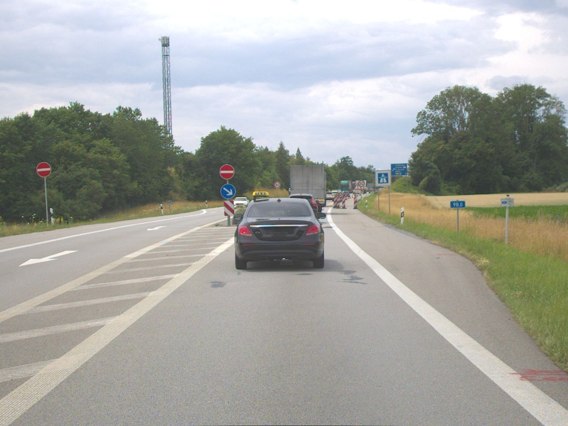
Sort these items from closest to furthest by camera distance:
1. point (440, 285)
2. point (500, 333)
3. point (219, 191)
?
point (500, 333) < point (440, 285) < point (219, 191)

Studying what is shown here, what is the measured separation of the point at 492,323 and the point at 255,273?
30.5 feet

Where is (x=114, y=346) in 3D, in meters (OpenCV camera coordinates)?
(-1.68, 1.32, 12.07)

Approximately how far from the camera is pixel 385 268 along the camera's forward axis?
24348 mm

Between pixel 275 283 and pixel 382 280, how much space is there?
2.09 meters

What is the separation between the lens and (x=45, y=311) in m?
15.9

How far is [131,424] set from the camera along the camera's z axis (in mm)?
7927

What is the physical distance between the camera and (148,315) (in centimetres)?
1520

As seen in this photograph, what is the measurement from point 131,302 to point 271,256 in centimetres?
670

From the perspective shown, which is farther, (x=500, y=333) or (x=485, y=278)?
(x=485, y=278)

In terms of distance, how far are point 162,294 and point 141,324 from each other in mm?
3967

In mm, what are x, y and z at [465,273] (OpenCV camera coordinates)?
(3419, 1136, 22895)

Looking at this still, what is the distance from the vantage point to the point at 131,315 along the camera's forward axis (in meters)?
15.1

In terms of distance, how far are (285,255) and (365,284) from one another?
3.21 meters

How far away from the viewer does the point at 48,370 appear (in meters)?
10.5

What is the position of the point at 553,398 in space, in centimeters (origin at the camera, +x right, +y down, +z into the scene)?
(200, 137, 906)

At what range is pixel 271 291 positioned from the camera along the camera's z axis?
749 inches

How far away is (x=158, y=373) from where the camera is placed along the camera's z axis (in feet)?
33.7

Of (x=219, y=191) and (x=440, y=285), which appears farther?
(x=219, y=191)

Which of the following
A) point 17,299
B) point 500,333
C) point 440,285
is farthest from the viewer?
point 440,285

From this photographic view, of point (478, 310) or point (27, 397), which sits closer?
point (27, 397)

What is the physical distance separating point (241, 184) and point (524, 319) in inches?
1841

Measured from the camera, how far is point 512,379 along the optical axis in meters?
10.0
